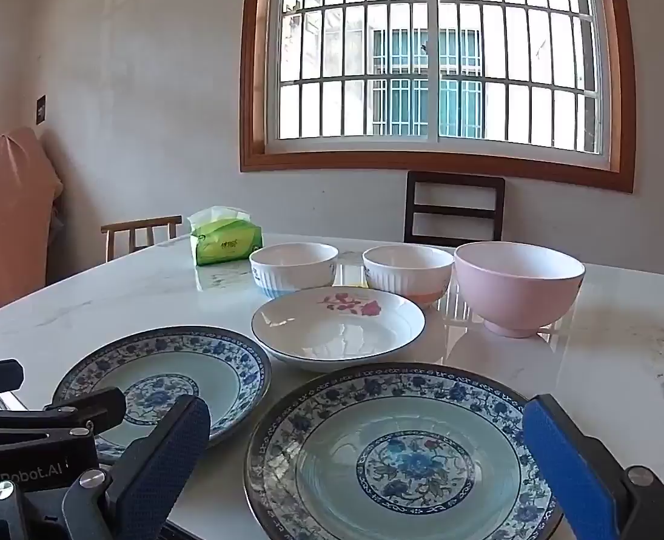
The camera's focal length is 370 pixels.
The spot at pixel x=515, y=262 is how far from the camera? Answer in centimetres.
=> 41.7 centimeters.
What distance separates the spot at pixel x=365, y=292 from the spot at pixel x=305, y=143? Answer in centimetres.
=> 118.7 centimeters.
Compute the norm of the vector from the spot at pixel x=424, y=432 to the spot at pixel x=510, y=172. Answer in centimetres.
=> 112.5 centimeters.
